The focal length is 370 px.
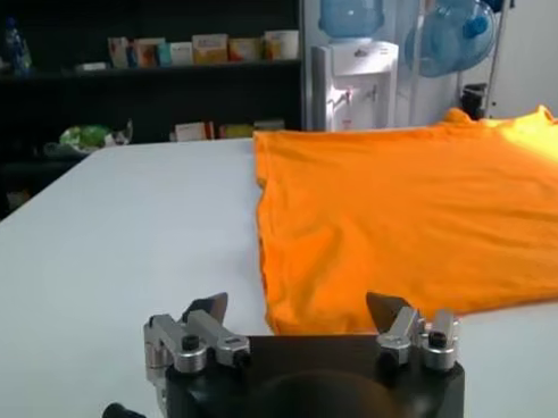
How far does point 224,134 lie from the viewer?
1.831 meters

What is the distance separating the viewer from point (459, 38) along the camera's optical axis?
4.575 ft

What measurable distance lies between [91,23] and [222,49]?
596 millimetres

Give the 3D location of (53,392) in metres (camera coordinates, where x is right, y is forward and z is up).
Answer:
(-0.121, 0.200, -0.099)

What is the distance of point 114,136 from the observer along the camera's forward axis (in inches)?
69.91

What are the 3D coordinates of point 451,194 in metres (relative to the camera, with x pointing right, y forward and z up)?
(0.182, 0.389, 0.015)

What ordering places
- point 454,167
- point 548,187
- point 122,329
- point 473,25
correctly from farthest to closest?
point 473,25
point 454,167
point 548,187
point 122,329

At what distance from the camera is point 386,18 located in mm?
1524

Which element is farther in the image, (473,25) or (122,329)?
(473,25)

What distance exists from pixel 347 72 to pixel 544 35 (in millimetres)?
1137

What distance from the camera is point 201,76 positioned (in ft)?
5.795

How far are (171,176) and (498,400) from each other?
42.5cm

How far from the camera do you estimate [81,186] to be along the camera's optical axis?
0.479 metres

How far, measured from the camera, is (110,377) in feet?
0.678

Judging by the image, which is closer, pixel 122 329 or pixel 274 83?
pixel 122 329

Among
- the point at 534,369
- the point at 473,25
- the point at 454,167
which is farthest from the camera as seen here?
the point at 473,25

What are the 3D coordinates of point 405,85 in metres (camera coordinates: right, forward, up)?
(0.557, 1.639, 0.543)

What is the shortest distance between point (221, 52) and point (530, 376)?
1.701 meters

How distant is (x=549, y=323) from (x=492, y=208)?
6.25 inches

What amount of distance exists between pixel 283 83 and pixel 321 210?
154.5 centimetres

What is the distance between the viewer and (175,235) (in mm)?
349

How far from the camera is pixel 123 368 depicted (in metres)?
0.212

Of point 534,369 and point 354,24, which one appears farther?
point 354,24
